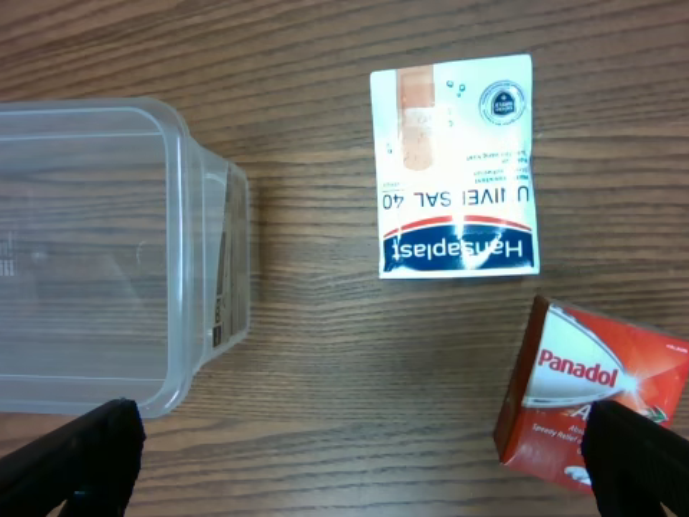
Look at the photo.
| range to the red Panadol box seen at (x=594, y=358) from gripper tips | 178 millimeters |
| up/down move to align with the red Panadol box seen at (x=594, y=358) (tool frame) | down by 69 millimeters |
